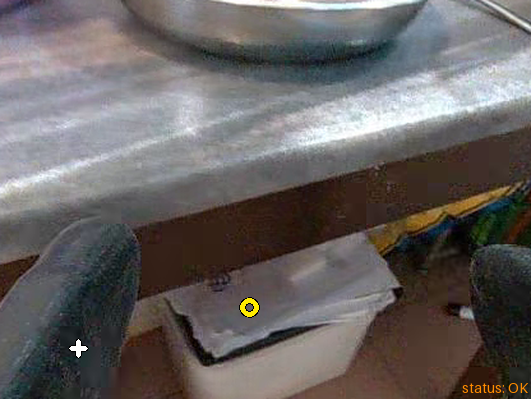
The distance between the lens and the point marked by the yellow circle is 68.5 centimetres.
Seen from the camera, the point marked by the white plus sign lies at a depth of 7.0 centimetres.
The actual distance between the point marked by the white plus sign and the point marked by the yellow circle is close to 62.7 centimetres.
